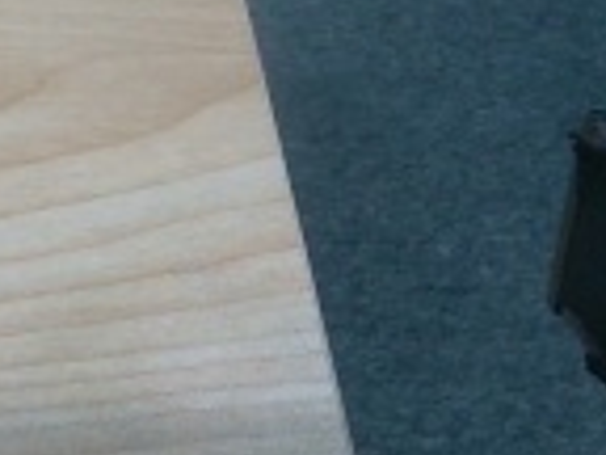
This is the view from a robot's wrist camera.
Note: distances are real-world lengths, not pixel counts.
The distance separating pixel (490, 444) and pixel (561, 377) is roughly 102 mm.
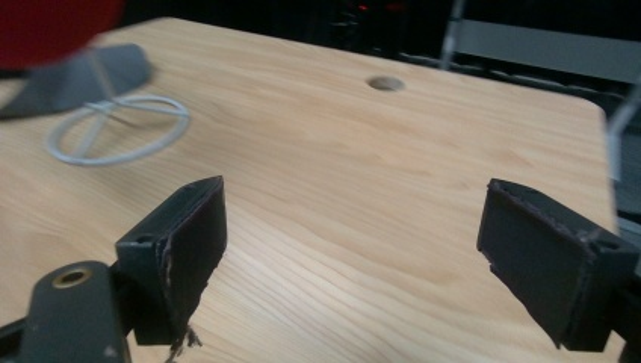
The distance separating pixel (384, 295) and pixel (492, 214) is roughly 133 mm.
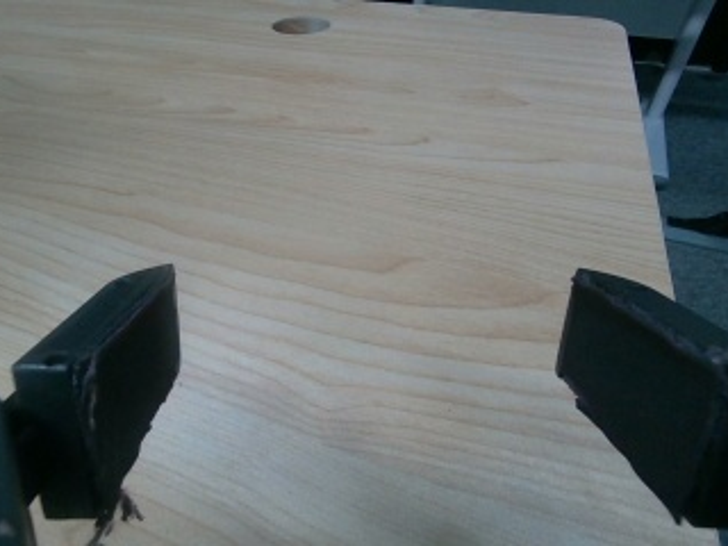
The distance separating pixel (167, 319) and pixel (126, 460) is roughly 24 mm.
